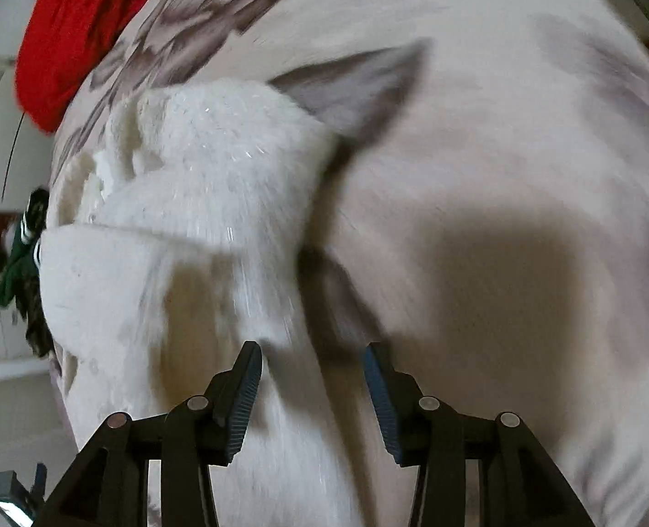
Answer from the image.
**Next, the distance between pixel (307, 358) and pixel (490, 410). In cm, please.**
Approximately 8.0 cm.

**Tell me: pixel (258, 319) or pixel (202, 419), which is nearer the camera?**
Pixel (202, 419) is closest.

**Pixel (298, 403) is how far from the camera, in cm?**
It's about 10.7 cm away.

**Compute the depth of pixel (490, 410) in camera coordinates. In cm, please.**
I'd estimate 8.8 cm.

